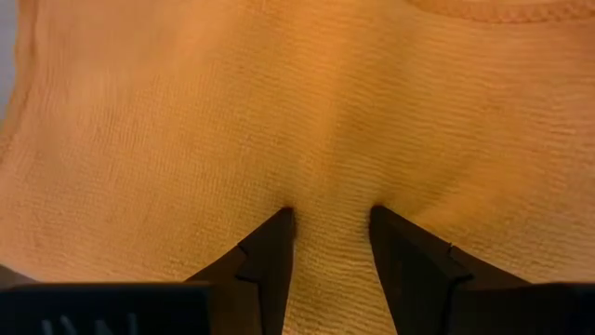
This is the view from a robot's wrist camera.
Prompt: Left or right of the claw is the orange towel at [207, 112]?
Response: Left

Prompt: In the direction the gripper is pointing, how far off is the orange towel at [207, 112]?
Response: 0.6 inches

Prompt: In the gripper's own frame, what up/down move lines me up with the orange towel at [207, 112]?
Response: 1.5 inches up

